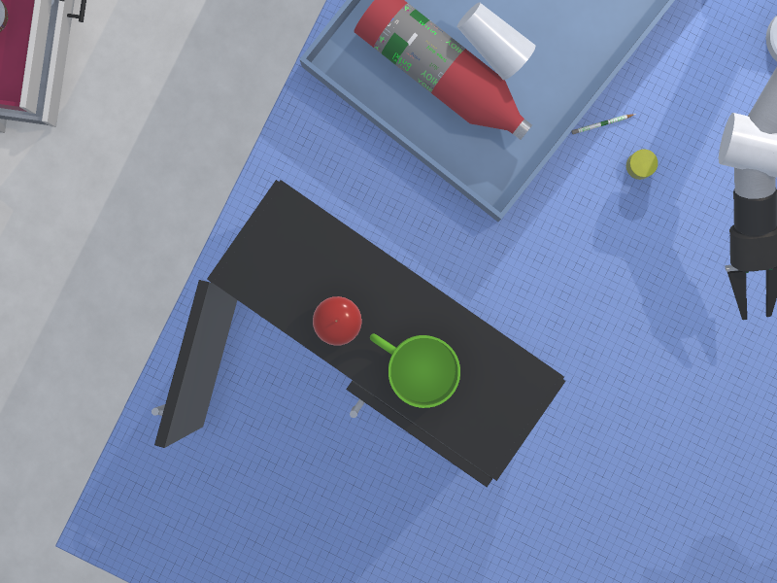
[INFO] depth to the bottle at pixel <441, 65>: 2.45 meters
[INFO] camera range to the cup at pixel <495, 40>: 2.42 meters
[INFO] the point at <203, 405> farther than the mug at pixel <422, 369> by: 0.35 meters
